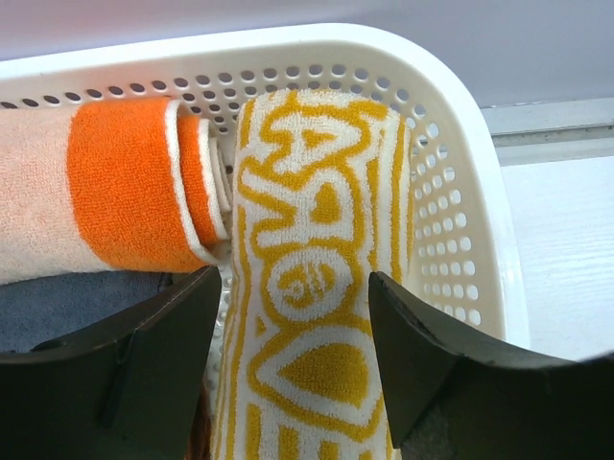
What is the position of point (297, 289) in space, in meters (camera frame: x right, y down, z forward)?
(-0.003, 0.022, 0.152)

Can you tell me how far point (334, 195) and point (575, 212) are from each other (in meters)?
0.190

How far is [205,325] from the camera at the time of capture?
129 millimetres

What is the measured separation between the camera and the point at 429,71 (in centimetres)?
16.7

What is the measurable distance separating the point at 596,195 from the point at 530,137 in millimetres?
57

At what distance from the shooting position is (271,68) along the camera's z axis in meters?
0.174

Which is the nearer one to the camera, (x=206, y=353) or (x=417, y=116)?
(x=206, y=353)

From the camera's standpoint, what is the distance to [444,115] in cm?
17.0

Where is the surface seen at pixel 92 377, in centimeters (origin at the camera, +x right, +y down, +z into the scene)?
(-3.5, 2.4, 6.2)

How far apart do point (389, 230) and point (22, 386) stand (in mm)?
136

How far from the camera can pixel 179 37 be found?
18.0 cm

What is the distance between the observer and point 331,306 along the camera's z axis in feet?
0.495

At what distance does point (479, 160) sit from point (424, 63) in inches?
1.95

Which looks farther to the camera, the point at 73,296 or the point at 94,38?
the point at 73,296

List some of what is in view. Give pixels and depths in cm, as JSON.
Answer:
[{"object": "towel", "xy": [317, 241], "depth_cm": 15.2}, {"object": "grey-blue cloth", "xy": [67, 307], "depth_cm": 19.6}, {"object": "white perforated basket", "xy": [460, 144], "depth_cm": 16.6}, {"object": "peach-and-orange roll", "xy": [116, 192], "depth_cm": 17.1}]

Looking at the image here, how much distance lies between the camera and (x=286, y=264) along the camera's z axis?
153 millimetres

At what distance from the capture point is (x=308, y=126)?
6.17 inches

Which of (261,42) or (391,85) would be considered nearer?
(261,42)
